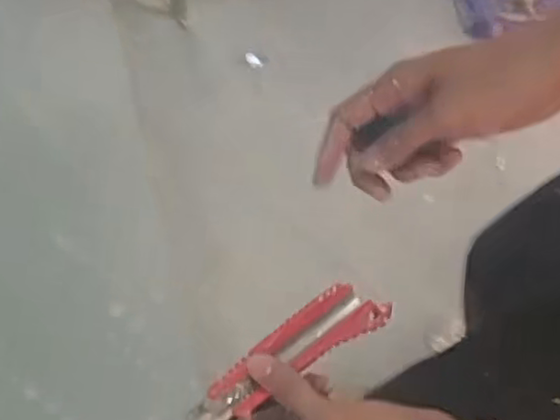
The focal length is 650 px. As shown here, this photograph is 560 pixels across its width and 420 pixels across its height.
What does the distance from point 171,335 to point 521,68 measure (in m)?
0.973

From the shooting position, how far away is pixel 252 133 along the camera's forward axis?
1.479 meters

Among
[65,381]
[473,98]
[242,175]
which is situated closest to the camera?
[473,98]

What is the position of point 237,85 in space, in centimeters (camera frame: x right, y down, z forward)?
(-10.0, -28.4, 150.0)

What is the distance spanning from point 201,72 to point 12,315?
0.733m

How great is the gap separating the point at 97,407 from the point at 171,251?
355 mm

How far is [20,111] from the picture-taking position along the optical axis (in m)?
1.490

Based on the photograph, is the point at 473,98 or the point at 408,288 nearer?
the point at 473,98

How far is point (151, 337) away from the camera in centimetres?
123.2

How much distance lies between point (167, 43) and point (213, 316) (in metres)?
0.688

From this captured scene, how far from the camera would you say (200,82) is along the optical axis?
150.0 cm

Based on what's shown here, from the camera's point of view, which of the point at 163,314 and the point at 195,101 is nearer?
the point at 163,314

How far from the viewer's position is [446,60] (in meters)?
0.405

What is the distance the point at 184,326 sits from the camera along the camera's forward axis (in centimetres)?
125.9

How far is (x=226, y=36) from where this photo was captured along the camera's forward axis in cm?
160.2

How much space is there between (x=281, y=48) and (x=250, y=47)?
7.9 cm

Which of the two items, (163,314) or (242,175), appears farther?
(242,175)

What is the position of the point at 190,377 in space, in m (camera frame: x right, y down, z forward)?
(-0.168, 0.314, 1.187)

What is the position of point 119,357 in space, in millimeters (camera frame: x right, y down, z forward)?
(-302, 278, 1186)

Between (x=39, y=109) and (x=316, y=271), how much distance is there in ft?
2.467

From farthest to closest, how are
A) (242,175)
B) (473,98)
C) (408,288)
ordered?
1. (242,175)
2. (408,288)
3. (473,98)

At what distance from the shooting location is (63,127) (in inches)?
58.95

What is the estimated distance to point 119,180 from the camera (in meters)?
1.413
